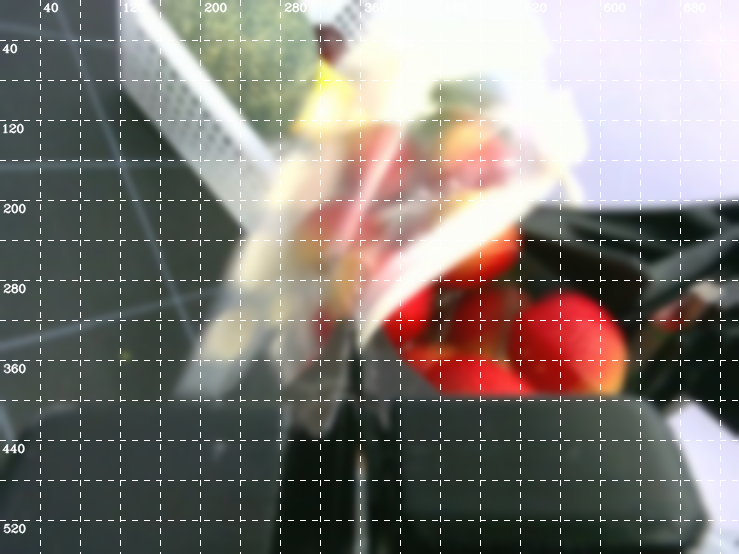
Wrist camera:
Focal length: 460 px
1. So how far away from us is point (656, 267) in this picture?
14.5 cm
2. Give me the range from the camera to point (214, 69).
28.9 cm
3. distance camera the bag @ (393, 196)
13.9 cm
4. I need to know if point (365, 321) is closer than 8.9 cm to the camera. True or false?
false
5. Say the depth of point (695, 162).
52.1 cm
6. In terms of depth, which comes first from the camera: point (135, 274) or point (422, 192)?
point (422, 192)
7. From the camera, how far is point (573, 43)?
57.1 cm
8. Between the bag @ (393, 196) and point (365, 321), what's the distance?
4.0 cm
